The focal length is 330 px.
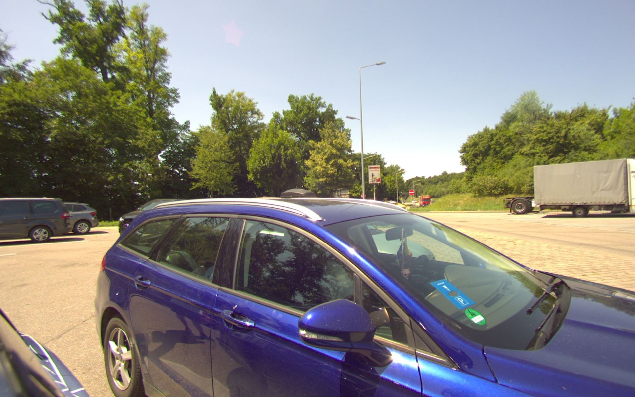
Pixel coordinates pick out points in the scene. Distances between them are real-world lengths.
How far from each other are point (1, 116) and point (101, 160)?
8.27m

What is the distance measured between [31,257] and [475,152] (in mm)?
48910

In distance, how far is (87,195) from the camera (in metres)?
27.5

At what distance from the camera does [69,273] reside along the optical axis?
715cm

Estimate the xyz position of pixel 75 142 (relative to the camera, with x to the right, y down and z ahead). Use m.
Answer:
(-19.00, -4.26, 26.40)

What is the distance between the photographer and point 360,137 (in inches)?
1070

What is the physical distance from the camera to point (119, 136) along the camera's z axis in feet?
87.5

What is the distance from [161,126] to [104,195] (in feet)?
36.9

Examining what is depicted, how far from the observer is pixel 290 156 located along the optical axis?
115 feet

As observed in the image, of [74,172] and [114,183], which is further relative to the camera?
[114,183]

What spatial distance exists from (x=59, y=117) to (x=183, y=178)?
47.5 ft

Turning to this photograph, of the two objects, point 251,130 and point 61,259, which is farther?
point 251,130

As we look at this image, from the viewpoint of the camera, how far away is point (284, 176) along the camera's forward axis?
3454 cm

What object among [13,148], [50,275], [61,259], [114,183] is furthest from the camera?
[114,183]

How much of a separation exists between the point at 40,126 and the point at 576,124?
5483 centimetres

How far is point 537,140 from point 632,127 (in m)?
7.88

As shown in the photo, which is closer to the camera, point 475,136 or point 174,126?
point 174,126

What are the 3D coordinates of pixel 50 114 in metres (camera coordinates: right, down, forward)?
(-21.23, -6.48, 26.70)

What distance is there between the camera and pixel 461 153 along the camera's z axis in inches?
1971

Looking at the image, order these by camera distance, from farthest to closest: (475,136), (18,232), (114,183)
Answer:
(475,136) > (114,183) > (18,232)

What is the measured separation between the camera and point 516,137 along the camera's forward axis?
4645 centimetres

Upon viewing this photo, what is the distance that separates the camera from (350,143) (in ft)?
79.5

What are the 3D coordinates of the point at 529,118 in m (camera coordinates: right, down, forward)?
(28.02, -9.92, 42.68)
